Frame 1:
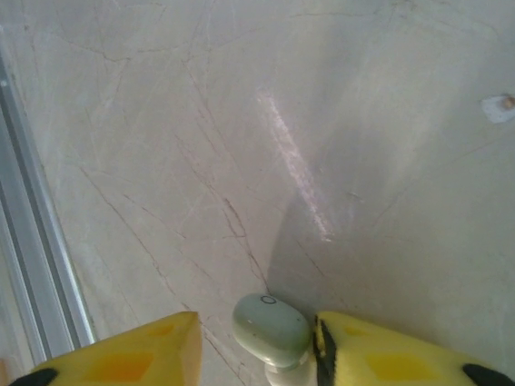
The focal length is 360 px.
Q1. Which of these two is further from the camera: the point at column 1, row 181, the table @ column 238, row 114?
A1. the point at column 1, row 181

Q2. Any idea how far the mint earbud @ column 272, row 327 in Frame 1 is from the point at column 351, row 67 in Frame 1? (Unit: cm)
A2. roughly 6.7 centimetres

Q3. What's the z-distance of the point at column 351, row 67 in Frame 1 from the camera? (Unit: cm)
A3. roughly 8.5 centimetres

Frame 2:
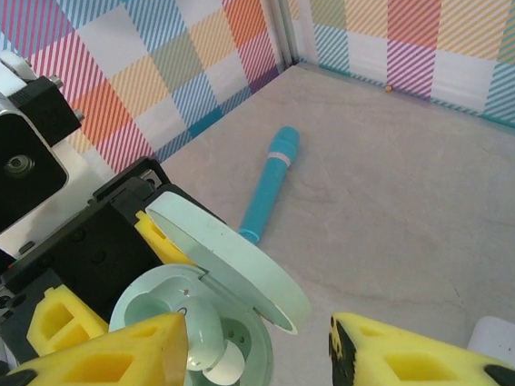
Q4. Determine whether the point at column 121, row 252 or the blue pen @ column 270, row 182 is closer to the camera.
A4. the point at column 121, row 252

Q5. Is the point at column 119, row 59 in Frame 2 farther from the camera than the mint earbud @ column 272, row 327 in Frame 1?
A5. yes

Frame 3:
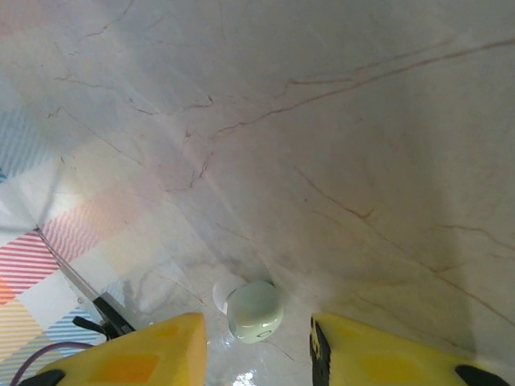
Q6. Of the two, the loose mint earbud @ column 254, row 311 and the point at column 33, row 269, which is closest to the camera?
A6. the loose mint earbud @ column 254, row 311

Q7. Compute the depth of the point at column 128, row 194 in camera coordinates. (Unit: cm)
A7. roughly 15.0 centimetres

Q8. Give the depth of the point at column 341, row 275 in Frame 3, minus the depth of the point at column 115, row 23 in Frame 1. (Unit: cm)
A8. -5.0 centimetres

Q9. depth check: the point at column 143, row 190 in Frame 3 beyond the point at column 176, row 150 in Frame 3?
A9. yes

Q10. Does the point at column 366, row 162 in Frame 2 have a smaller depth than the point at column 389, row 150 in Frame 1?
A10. no

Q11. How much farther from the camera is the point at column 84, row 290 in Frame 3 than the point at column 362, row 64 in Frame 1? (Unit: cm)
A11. 41.0 centimetres

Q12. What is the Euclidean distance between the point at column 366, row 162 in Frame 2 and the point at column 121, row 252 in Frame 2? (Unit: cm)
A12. roughly 44.5 centimetres

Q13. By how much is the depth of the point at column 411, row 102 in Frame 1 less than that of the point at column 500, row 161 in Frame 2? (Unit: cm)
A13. 40.3 centimetres

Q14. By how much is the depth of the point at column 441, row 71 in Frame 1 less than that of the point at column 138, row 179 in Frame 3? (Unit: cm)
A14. 5.7 centimetres

